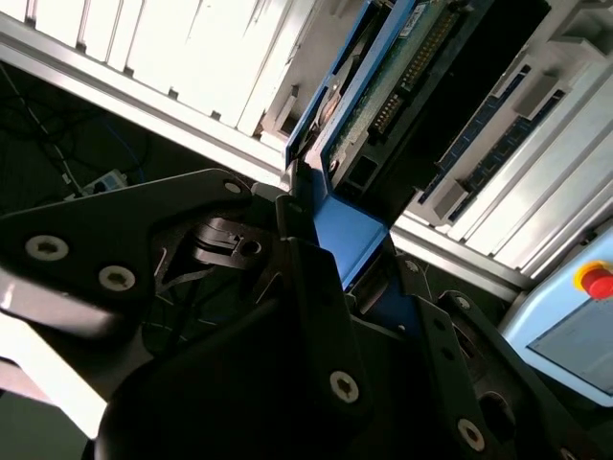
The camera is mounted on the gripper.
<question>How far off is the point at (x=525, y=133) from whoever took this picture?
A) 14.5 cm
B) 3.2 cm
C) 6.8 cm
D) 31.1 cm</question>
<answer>D</answer>
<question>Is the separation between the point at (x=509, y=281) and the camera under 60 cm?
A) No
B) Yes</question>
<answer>B</answer>
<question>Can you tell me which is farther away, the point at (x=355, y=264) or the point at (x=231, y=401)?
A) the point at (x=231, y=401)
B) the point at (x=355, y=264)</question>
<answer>B</answer>
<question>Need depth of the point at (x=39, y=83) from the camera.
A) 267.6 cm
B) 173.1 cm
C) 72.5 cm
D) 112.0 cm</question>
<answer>D</answer>
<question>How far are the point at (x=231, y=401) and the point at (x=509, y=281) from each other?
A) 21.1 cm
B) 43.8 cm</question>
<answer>B</answer>
